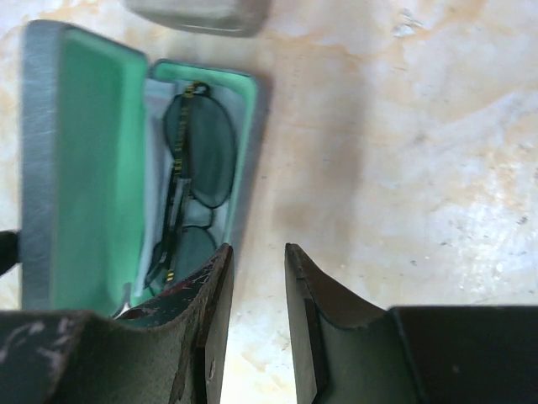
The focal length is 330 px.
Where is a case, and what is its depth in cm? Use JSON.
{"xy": [97, 163], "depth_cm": 15.7}
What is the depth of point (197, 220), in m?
0.189
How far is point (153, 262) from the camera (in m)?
0.186
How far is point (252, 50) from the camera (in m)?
0.175
